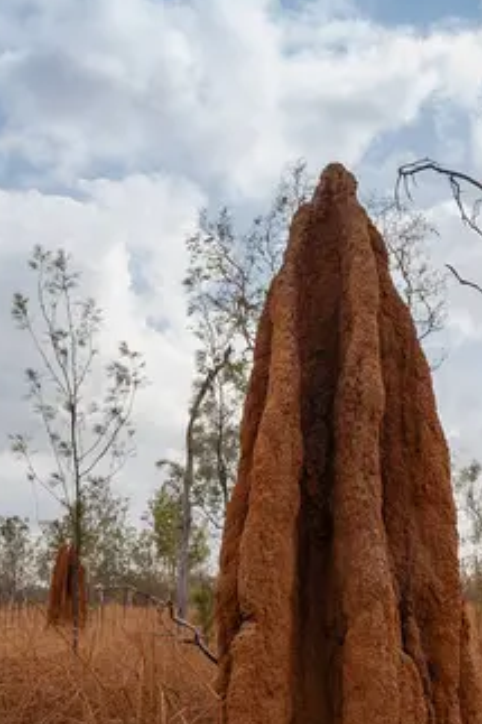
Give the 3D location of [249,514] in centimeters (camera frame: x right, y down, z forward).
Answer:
(3, 56, 372)

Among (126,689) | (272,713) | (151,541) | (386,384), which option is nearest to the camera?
(272,713)

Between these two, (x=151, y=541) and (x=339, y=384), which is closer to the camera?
(x=339, y=384)

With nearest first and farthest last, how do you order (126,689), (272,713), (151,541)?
(272,713), (126,689), (151,541)

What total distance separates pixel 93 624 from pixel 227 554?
650 cm

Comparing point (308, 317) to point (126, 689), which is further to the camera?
point (126, 689)

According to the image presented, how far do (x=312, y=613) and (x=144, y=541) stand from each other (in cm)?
3036

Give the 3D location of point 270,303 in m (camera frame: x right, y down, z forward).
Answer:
(0.12, -0.24, 4.27)

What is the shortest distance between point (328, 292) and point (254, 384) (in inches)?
21.6

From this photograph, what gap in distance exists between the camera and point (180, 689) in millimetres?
6057

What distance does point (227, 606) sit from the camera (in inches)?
150

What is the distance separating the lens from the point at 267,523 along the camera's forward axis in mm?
3670

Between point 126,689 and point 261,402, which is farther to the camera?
point 126,689

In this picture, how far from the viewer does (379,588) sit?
350 centimetres

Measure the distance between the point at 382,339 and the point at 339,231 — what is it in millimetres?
552

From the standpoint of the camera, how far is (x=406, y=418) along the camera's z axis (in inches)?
163

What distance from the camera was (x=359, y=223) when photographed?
4.41 m

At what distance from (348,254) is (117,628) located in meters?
6.04

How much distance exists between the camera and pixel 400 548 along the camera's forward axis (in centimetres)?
386

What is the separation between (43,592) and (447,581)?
108ft

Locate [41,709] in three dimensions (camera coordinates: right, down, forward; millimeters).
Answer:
(-1133, 1977, 5812)

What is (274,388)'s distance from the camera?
390 centimetres

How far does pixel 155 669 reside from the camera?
546 centimetres
